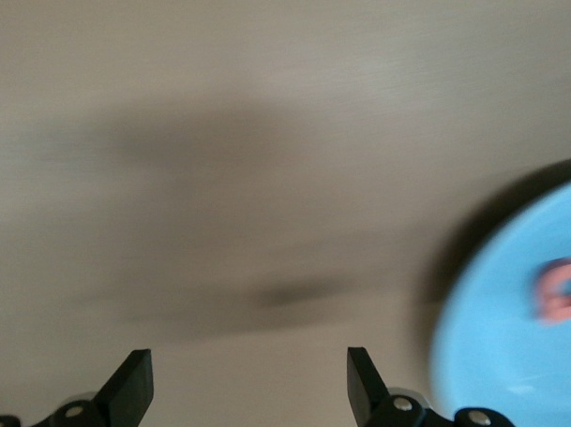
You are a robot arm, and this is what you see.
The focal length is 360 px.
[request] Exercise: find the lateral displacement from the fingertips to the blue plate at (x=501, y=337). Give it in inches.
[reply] Right by 6 inches.
